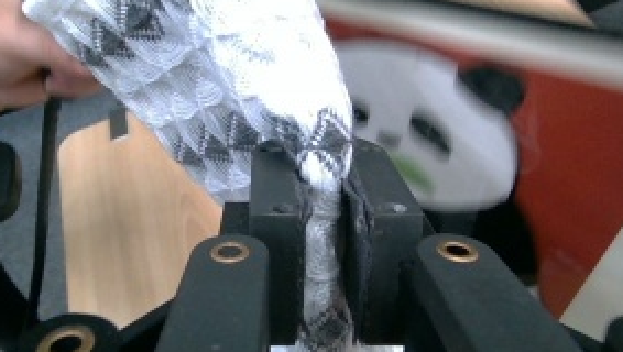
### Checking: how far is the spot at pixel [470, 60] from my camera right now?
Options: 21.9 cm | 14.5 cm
14.5 cm

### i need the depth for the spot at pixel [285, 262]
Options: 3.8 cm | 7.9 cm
7.9 cm

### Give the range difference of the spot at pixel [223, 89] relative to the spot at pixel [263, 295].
3.1 cm

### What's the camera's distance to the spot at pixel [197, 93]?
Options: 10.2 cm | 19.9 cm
10.2 cm

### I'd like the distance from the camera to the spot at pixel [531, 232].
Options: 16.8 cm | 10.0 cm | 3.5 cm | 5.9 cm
16.8 cm

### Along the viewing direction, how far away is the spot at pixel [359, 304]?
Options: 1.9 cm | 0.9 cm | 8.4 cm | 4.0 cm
8.4 cm

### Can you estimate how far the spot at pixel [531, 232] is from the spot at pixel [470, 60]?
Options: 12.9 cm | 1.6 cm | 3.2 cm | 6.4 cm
6.4 cm

